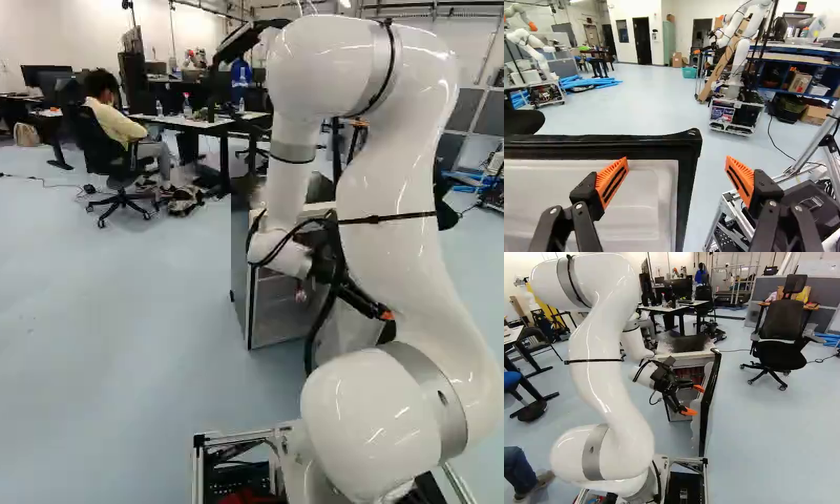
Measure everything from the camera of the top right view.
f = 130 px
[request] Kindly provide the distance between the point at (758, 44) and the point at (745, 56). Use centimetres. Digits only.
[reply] 55.9
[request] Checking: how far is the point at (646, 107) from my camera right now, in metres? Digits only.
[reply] 2.285
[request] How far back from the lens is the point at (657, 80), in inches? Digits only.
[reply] 154.1
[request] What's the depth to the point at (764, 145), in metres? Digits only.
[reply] 1.442
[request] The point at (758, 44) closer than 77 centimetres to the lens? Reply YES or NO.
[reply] NO
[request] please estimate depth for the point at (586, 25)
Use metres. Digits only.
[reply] 6.102
